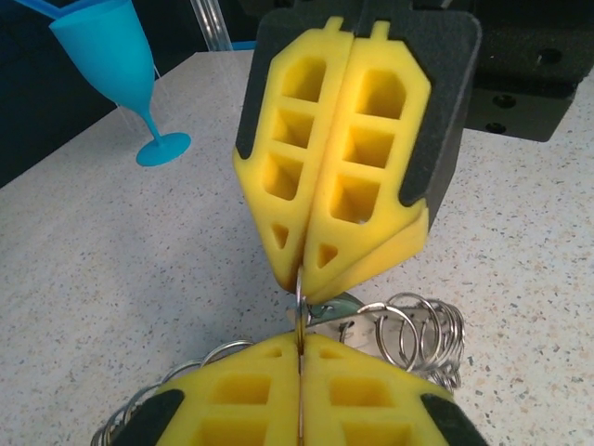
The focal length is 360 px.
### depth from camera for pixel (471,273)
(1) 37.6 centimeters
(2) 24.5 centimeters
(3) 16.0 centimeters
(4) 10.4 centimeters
2

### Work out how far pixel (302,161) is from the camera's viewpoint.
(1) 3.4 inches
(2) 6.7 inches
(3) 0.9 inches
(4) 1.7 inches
1

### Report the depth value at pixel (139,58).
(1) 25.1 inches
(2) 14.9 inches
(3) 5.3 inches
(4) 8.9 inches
2

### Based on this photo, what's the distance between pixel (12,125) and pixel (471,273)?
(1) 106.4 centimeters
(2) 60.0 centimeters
2

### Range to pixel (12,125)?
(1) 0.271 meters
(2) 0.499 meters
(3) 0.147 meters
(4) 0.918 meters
2

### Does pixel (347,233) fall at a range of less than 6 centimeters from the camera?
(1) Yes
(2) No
2

